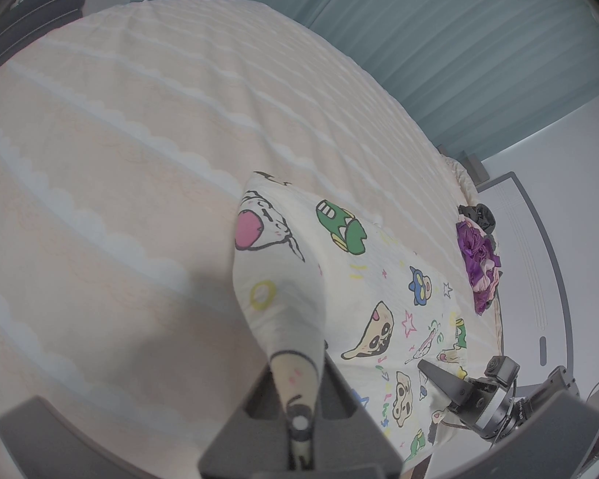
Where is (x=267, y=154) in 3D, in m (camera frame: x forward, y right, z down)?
(0.168, -0.030, -0.080)

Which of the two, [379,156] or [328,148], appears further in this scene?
[379,156]

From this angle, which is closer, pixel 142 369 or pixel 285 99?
pixel 142 369

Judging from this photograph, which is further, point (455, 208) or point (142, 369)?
point (455, 208)

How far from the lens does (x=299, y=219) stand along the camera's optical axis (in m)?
0.107

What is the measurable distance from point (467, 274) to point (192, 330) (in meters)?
0.682

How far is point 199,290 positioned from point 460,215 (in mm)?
903

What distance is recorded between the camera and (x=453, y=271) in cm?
36.4

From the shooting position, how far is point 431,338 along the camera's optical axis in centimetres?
15.2

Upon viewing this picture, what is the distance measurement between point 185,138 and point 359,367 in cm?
20.8

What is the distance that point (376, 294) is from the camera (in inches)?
4.55

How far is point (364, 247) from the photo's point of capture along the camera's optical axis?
0.125m

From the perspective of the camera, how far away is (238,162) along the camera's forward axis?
0.148m

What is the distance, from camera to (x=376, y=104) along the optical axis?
524 millimetres

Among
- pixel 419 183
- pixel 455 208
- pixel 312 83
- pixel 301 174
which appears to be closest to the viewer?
pixel 301 174

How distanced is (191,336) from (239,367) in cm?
3.3

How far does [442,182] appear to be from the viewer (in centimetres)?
65.0

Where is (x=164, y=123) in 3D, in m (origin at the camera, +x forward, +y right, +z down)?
(0.121, -0.110, -0.096)

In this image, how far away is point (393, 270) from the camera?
0.135 m

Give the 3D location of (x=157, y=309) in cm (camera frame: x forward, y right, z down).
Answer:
(8.4, -7.7, 3.7)

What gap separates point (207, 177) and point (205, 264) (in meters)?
0.065

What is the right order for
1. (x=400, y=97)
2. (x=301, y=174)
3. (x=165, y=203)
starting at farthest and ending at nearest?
(x=400, y=97) > (x=301, y=174) > (x=165, y=203)

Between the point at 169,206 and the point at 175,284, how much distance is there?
5.0 cm
